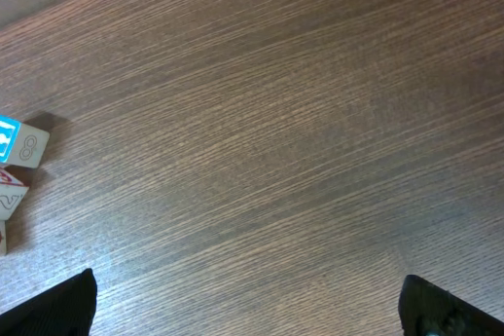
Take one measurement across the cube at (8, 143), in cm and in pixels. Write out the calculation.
True size ≈ 3.0 cm
Opposite edges: (2, 162), (17, 120)
Apparent size = √((17 − 2)² + (162 − 120)²) = 45 px
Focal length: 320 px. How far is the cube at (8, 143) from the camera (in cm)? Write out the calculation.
Distance = focal length × true size / apparent size = 320 × 3.0 / 45 = 21.3 cm
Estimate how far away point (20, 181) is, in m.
0.236
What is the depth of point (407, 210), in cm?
21.7
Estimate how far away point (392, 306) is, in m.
0.211
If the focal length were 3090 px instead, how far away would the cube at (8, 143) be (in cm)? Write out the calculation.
Distance = focal length × true size / apparent size = 3090 × 3.0 / 45 = 206.0 cm
